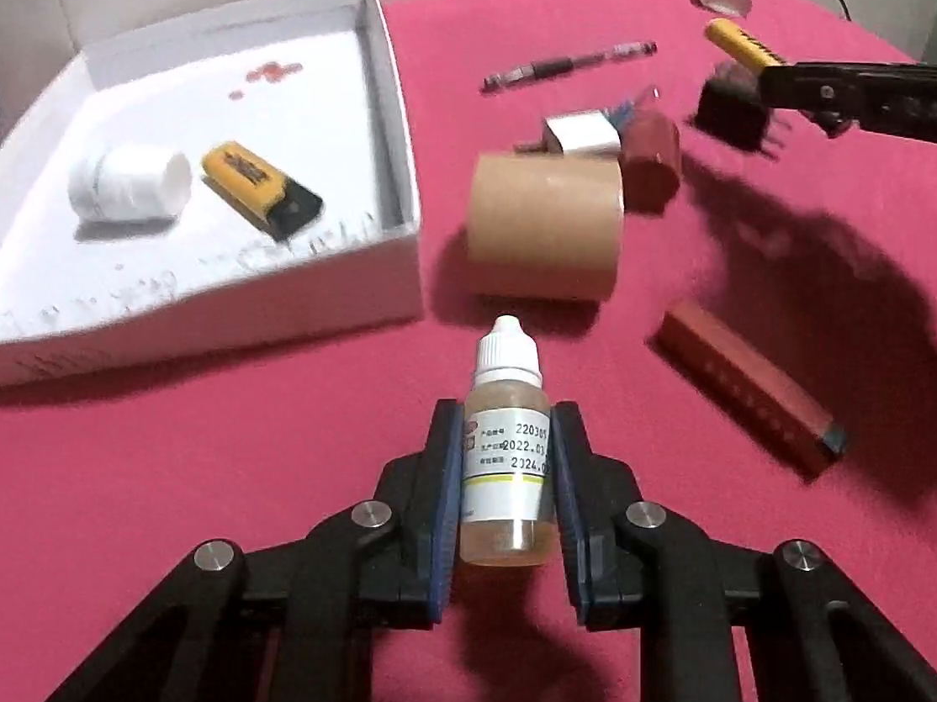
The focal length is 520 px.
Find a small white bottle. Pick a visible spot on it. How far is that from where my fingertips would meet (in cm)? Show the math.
Where the fingertips would meet: at (501, 430), depth ≈ 13.1 cm
Small white bottle: at (507, 490), depth ≈ 10.0 cm
Forward = object depth − fingertip depth = 10.0 − 13.1 = -3.1 cm
Right of the fingertips ≈ 0.1 cm
Down from the fingertips ≈ 0.5 cm
Straight-line distance = √(forward² + right² + down²) = √((-3.1)² + 0.1² + 0.5²) = 3.1 cm
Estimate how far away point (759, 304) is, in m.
0.19
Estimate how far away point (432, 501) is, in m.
0.08
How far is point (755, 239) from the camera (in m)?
0.22
